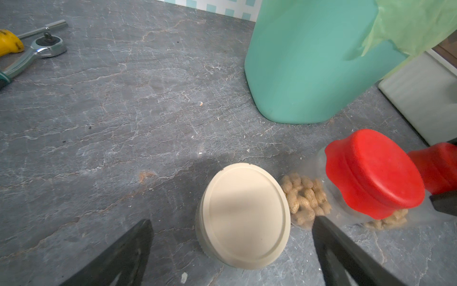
(1) What's the distance from the claw tips to the jar near [356, 184]? (in mm)
Solution: ~105 mm.
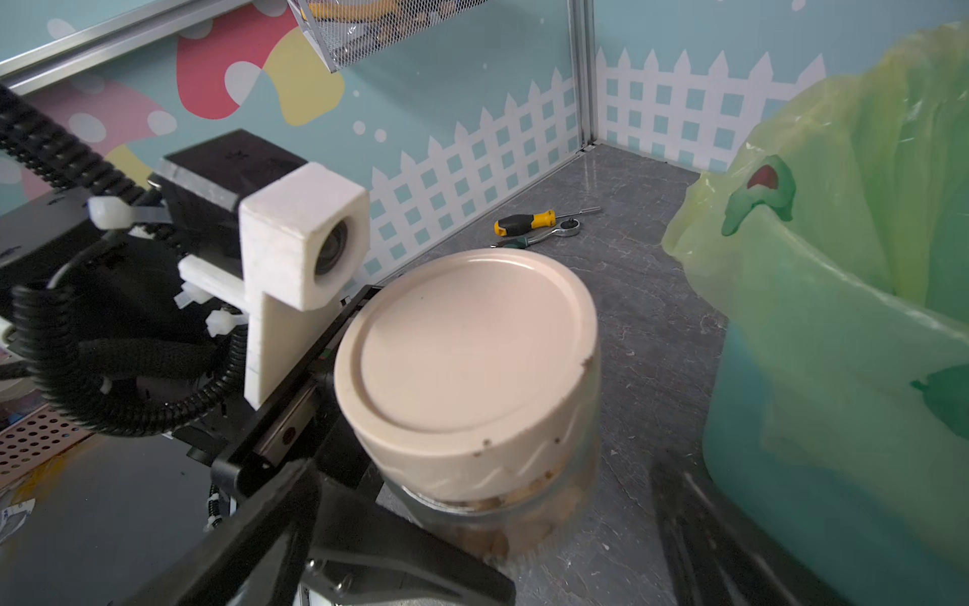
(2) What's the distance from the claw tips to the beige lid? (in mm)
Solution: ~35 mm.
